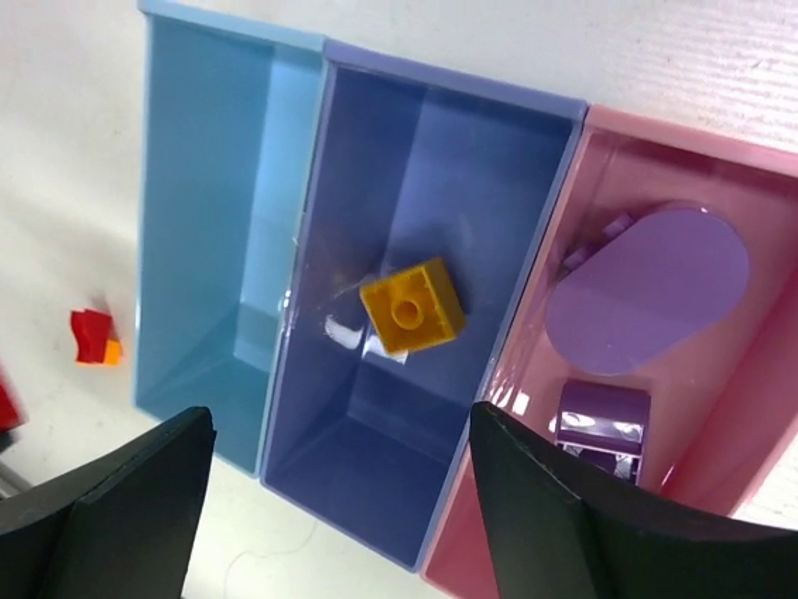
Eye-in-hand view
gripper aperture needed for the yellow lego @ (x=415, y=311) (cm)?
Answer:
3.5 cm, roughly.
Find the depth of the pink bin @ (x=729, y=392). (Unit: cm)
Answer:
It's roughly 19.0 cm from the lens.
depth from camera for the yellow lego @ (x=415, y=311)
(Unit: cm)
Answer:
Maybe 22.6 cm.
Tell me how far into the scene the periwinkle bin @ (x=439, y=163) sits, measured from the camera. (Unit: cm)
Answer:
The camera is 22.4 cm from the periwinkle bin @ (x=439, y=163).
